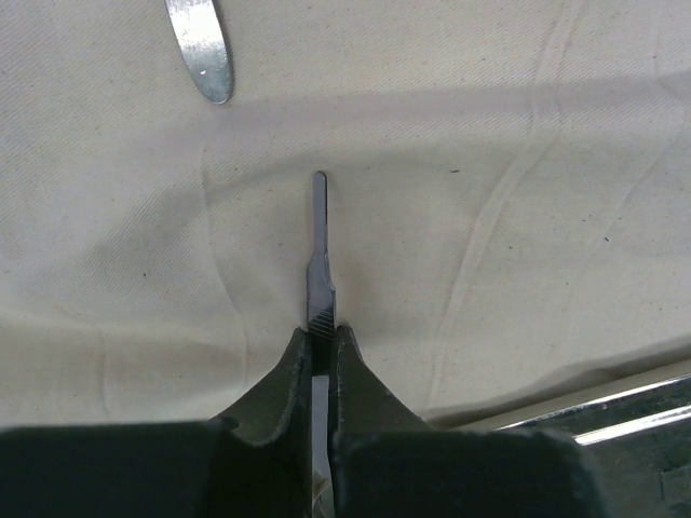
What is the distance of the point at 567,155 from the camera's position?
0.114m

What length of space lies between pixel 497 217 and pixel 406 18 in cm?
5.8

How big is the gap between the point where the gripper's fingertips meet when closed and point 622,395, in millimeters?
113

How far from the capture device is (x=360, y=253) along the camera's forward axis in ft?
0.418

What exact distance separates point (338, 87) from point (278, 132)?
0.063 feet

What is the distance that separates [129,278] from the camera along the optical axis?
0.431ft

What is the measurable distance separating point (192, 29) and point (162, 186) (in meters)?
0.041

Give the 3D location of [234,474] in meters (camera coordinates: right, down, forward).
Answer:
(-0.011, 0.019, 0.038)

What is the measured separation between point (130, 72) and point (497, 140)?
0.095 metres

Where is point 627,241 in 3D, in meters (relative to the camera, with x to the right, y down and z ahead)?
(0.083, -0.006, 0.126)

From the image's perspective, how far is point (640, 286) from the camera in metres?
0.134

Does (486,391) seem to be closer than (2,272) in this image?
No

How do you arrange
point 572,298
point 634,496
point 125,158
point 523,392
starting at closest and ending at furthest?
point 125,158, point 572,298, point 523,392, point 634,496

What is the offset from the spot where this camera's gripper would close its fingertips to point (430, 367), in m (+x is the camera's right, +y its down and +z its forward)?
(0.036, 0.013, 0.001)

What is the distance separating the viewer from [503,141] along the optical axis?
0.112 metres

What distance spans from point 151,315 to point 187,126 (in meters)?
0.065

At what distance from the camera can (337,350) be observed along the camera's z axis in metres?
0.118

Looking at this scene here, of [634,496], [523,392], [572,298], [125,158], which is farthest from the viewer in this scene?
[634,496]

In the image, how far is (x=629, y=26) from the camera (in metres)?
0.099

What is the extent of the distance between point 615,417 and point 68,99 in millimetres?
210

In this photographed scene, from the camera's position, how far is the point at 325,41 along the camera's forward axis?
100 millimetres

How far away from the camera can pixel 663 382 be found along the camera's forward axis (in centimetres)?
15.4

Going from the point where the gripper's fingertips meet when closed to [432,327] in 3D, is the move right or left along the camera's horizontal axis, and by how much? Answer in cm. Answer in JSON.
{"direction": "right", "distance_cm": 3.5}

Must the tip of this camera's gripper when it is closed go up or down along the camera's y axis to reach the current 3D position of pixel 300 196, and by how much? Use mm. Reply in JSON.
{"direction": "up", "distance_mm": 43}

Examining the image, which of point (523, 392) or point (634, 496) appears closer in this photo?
point (523, 392)

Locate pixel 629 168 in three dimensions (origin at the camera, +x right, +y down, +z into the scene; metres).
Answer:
(0.077, -0.026, 0.116)
